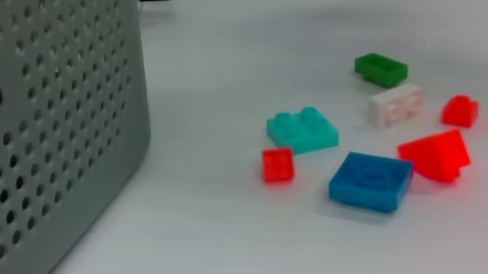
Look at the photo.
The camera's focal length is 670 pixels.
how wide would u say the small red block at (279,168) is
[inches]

Approximately 0.6 inches

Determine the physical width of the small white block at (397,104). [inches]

Approximately 0.8 inches

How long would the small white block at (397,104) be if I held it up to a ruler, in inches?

Approximately 1.3 inches

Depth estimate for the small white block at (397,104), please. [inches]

Approximately 15.3 inches

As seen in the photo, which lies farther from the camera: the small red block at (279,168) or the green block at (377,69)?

The green block

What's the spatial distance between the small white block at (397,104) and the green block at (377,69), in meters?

Approximately 0.048 meters

